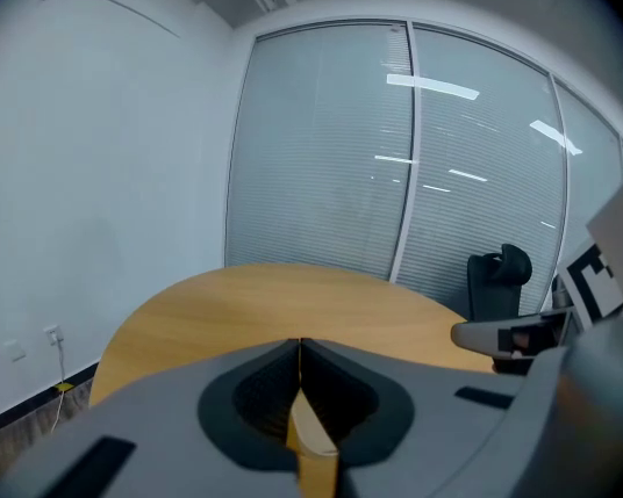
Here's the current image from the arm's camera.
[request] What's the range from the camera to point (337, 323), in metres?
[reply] 0.386 metres
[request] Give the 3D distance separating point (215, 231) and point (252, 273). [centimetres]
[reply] 59.5 centimetres
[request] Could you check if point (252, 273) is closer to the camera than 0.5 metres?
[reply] no
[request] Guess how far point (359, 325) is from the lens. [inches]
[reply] 15.2 inches
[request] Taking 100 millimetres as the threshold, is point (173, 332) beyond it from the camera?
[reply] yes
